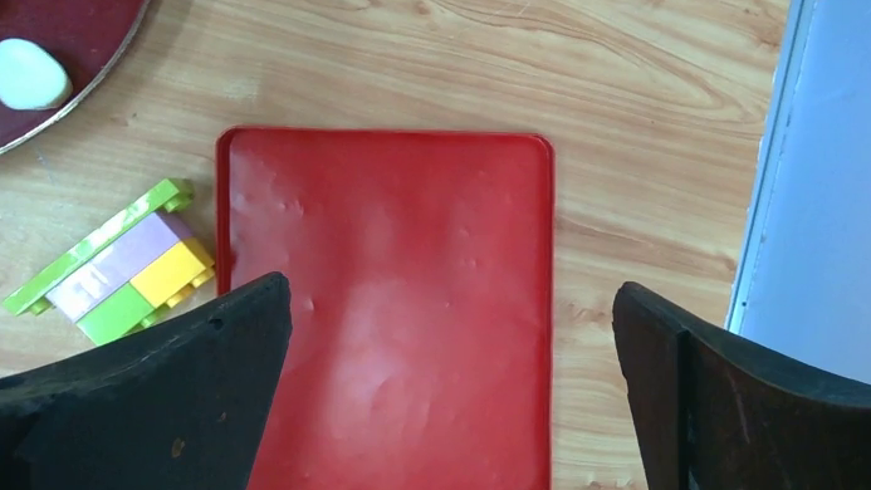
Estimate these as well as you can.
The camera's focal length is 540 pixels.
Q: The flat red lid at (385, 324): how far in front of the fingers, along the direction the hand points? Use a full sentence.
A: The gripper's remaining advance to be level with the flat red lid at (385, 324) is 3.2 in.
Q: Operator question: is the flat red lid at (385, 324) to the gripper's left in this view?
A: yes
